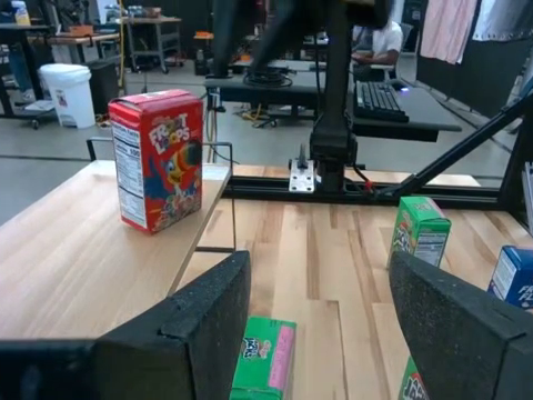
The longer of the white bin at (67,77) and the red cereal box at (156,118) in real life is the white bin.
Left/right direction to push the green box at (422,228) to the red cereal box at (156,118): left.
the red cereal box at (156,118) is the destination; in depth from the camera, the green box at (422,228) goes closer
